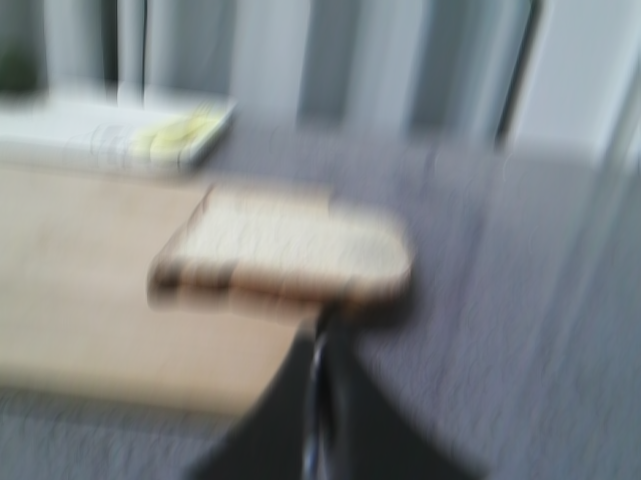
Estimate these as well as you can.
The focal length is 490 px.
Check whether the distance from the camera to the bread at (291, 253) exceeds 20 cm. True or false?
true
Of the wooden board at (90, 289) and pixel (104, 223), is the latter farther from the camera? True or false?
true
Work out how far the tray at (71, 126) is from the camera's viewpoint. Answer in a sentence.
The distance from the camera to the tray at (71, 126) is 55.7 cm.
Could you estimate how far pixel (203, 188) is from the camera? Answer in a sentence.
From the lens, pixel (203, 188) is about 39.7 cm away.
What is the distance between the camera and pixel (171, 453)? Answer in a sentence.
The camera depth at pixel (171, 453) is 19.0 cm.
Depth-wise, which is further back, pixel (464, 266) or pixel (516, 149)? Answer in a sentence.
Of pixel (464, 266) and pixel (516, 149), the camera is farther from pixel (516, 149).
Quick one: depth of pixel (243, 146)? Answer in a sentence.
Relative to the camera, pixel (243, 146) sits at a depth of 57.5 cm.
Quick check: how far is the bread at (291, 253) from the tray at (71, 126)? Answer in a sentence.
The 3D distance between the bread at (291, 253) and the tray at (71, 126) comes to 40.1 cm.
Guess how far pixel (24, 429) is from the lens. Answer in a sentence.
Relative to the camera, pixel (24, 429) sits at a depth of 19.3 cm.
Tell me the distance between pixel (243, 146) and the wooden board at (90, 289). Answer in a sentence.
In the real scene, pixel (243, 146) and the wooden board at (90, 289) are separated by 34.4 cm, point to point.
